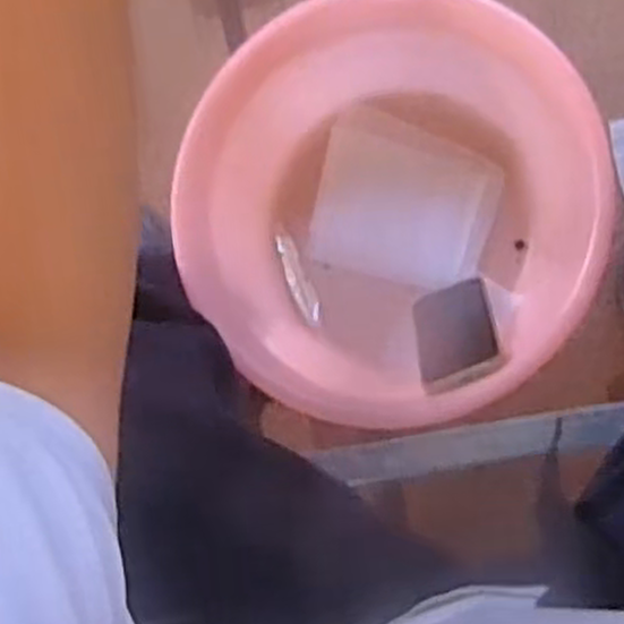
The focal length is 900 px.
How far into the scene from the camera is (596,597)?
1.517 feet

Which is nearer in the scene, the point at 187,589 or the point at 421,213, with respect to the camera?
the point at 187,589

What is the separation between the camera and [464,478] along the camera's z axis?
0.87 m

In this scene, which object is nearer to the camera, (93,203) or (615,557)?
(93,203)

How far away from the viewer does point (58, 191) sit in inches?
11.15

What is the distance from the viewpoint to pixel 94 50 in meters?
0.28

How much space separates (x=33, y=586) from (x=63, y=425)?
0.185 ft

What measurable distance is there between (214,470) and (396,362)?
0.40 meters

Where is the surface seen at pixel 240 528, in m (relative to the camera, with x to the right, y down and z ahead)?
(-0.041, 0.123, 0.502)

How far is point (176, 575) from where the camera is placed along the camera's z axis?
1.527ft

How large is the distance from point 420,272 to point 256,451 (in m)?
0.40

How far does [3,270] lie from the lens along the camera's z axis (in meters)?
0.28

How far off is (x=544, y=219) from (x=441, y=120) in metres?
0.15

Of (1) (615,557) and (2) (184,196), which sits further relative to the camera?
(2) (184,196)

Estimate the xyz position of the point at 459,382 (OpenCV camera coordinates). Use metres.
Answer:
(0.123, 0.059, 0.749)

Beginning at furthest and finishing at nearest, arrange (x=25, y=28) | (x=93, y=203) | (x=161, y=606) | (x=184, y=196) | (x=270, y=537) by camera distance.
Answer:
1. (x=184, y=196)
2. (x=270, y=537)
3. (x=161, y=606)
4. (x=93, y=203)
5. (x=25, y=28)

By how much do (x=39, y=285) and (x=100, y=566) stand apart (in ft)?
0.29

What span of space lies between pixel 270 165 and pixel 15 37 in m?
0.62

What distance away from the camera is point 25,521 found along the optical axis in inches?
9.22

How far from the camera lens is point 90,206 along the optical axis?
0.29 metres

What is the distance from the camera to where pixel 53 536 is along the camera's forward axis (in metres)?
0.24

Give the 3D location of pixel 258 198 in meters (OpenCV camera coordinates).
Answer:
(-0.050, -0.105, 0.876)

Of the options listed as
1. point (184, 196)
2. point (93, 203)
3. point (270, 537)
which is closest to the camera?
point (93, 203)
